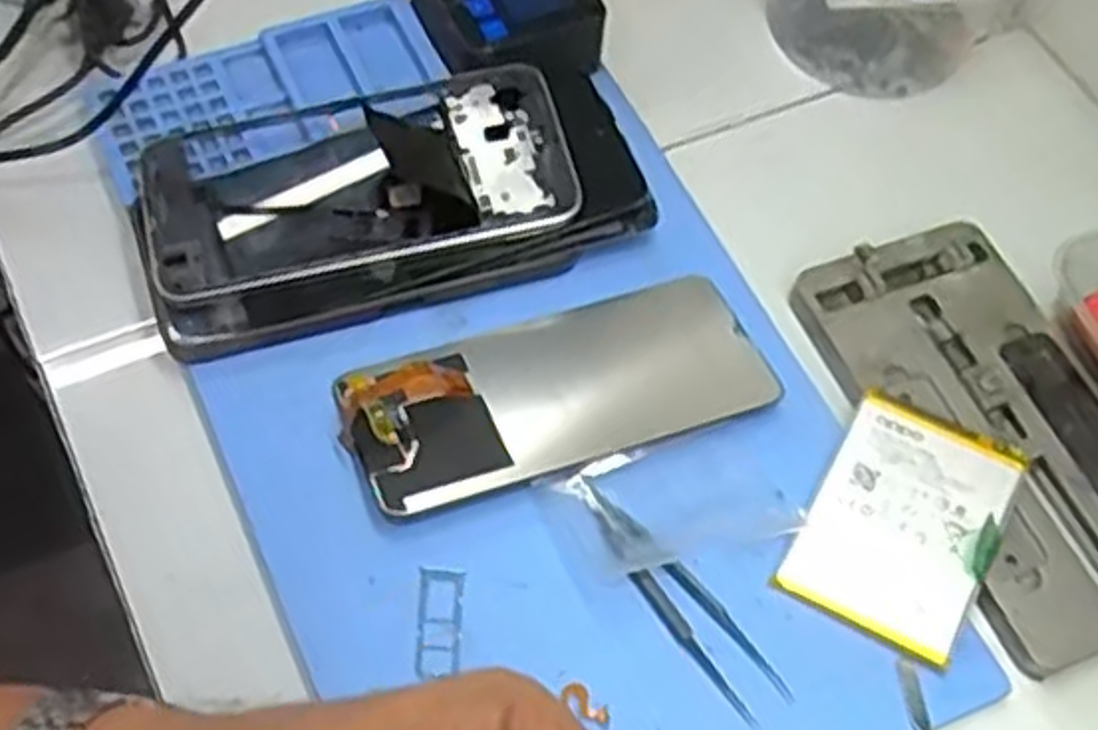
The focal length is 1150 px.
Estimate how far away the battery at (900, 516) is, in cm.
41.1
